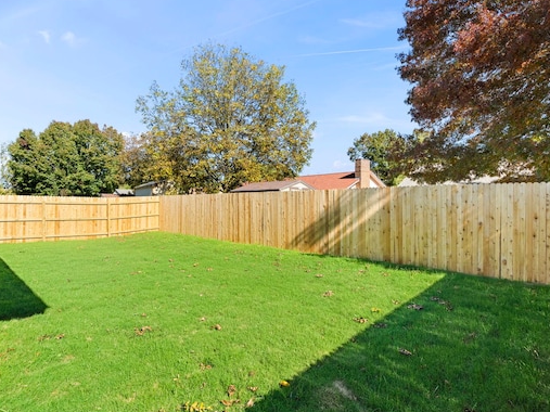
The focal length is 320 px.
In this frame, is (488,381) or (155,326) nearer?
(488,381)

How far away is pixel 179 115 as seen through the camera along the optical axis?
20.8m

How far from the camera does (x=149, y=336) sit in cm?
341

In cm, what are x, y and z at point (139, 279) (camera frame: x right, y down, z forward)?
(-255, 136, 596)

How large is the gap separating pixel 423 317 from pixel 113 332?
3641 millimetres

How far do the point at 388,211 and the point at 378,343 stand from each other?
468cm

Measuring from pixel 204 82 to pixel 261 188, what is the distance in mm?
8076

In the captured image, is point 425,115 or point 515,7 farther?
point 425,115

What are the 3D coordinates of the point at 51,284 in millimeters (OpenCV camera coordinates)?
(-3856, 1345, 5472)

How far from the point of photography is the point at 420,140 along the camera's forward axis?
11.4 metres

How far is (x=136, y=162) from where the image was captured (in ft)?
113

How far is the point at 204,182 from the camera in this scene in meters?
22.6

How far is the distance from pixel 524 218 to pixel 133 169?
120ft

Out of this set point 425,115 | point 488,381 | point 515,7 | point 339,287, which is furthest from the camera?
point 425,115

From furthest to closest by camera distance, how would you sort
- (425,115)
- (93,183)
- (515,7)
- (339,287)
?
(93,183)
(425,115)
(515,7)
(339,287)

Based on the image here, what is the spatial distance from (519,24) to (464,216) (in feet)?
13.4

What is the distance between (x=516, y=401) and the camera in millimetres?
2281

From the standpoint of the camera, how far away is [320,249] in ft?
29.0

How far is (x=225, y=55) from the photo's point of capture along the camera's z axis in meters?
20.7

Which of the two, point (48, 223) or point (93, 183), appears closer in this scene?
point (48, 223)

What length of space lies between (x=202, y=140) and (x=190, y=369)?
19.2m

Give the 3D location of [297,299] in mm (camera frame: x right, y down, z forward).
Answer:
(332, 1376, 4727)

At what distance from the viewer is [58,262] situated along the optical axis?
7495 millimetres
